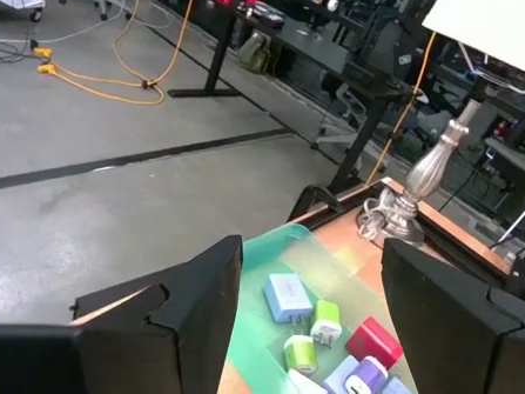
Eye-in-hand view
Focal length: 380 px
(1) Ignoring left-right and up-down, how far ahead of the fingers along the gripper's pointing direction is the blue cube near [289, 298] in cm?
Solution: ~30.3 centimeters
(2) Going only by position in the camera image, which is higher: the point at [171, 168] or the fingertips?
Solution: the point at [171, 168]
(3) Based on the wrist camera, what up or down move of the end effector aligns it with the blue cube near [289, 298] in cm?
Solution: 23.8 centimeters down
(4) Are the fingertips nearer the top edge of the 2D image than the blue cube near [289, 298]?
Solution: yes
